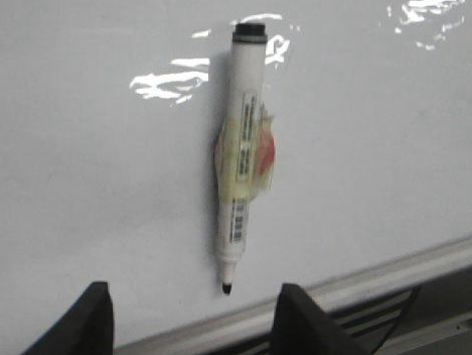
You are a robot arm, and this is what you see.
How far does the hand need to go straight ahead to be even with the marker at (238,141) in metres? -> ~0.113 m.
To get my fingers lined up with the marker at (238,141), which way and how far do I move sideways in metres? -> Right 0.022 m.
